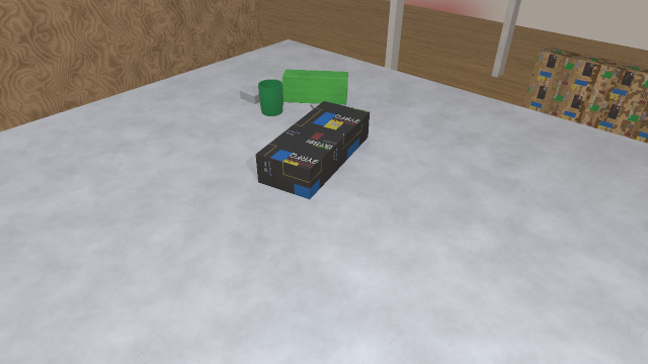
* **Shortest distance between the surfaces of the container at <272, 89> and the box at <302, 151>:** 3.9 inches
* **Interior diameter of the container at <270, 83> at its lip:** 1.7 inches
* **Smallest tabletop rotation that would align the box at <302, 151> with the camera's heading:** 28 degrees
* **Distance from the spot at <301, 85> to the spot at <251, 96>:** 4.2 inches
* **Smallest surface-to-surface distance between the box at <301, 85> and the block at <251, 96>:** 1.4 inches
